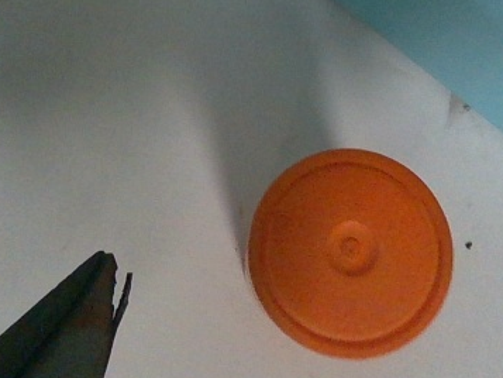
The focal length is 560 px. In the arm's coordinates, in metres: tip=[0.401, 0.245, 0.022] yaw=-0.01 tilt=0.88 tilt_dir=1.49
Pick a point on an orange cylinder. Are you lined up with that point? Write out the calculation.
Orange cylinder: at (351, 250)
Spot straight below the gripper: (303, 269)
Error right in the picture ≈ 0.010 m
Error up in the picture ≈ 0.004 m
Picture right, in the arm's axes = (cos(yaw), sin(yaw)) = (cos(-0.01), sin(-0.01)) = (1.000, -0.010)
Picture up, in the arm's axes = (-sin(yaw), cos(yaw)) = (0.010, 1.000)
Move = error right × picture right + error up × picture up = 0.010 × (1.000, -0.010) + 0.004 × (0.010, 1.000) = (0.010, 0.004) m
Goal = tip + move = (0.401, 0.245) + (0.010, 0.004) = (0.411, 0.249) m
Distance to move = √(0.010² + 0.004²) = 0.011 m
Lined up (within 0.02 m)? 0.011 < 0.02, so yes
